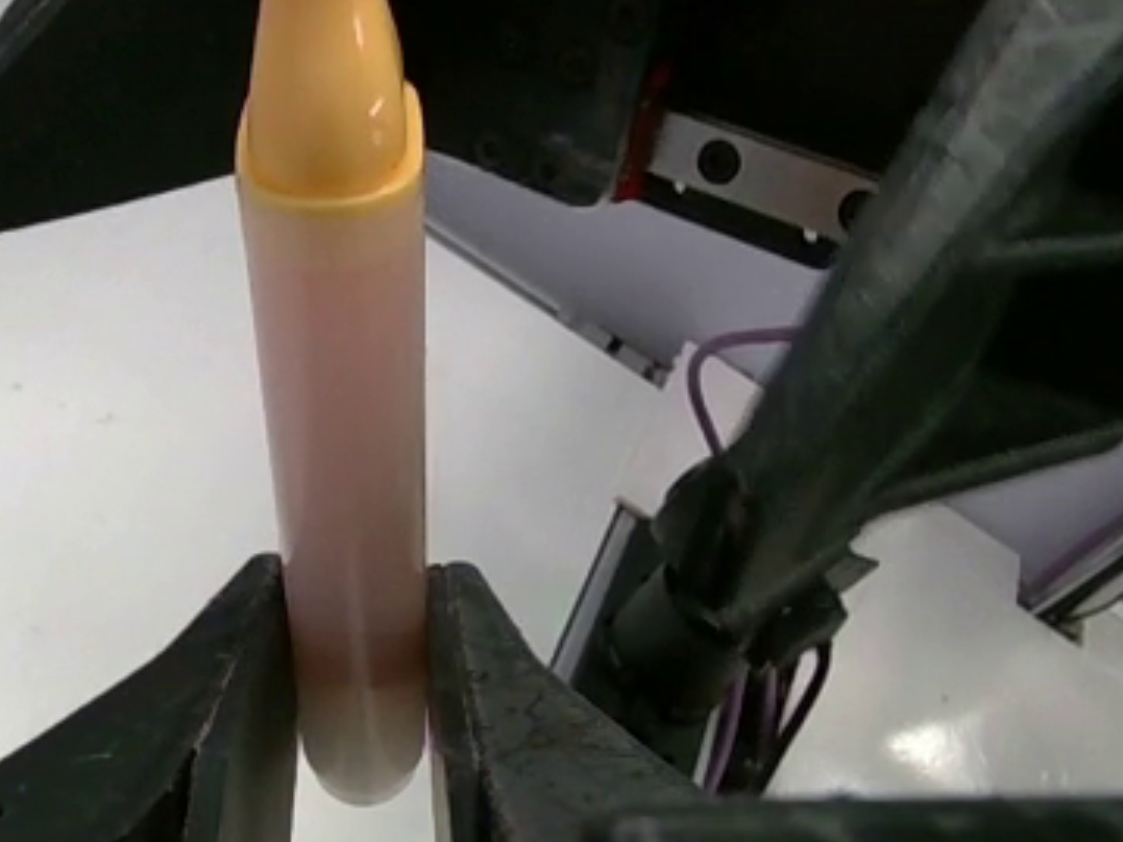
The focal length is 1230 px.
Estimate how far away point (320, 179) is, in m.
0.091
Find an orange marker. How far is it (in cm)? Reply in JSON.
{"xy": [330, 142], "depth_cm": 8.9}
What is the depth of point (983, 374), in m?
0.127
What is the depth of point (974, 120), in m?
0.093
